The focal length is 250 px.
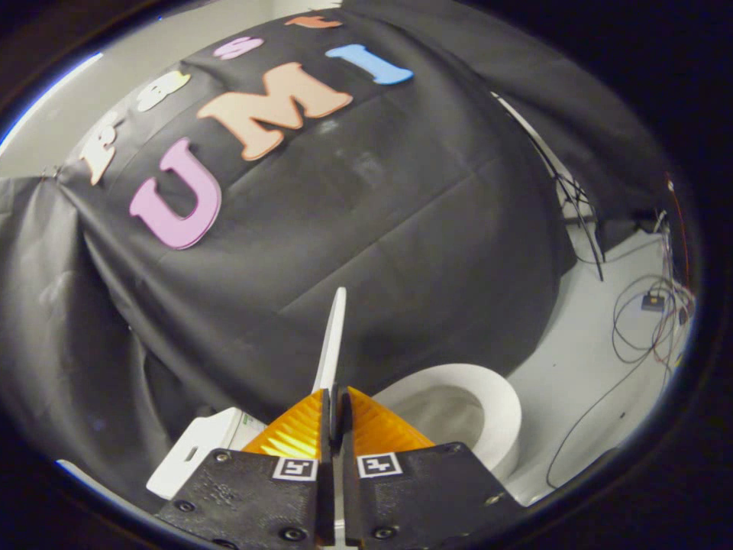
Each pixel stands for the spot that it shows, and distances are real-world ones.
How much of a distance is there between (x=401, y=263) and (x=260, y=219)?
1.099 feet

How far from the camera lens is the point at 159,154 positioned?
17.87 inches

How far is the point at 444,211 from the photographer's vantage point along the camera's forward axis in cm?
52.8

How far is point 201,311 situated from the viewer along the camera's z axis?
52.1cm

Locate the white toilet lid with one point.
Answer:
(332,336)

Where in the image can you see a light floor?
(607, 359)

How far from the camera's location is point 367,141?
0.497 m

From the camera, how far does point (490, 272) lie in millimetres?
552

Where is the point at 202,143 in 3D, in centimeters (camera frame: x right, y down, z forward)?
(-43.1, -42.4, 46.3)

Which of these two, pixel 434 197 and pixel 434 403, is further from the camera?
pixel 434 197

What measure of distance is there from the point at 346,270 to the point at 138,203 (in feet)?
2.318

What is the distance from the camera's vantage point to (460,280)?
0.548 m

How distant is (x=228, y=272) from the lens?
1.702 ft

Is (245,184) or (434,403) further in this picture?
(245,184)

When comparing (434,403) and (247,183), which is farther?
(247,183)

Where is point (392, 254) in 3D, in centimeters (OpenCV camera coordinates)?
(5.8, -5.0, 53.3)

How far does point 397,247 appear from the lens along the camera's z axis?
0.532 meters

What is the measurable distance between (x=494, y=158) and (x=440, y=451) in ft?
2.291

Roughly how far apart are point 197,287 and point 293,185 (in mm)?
379
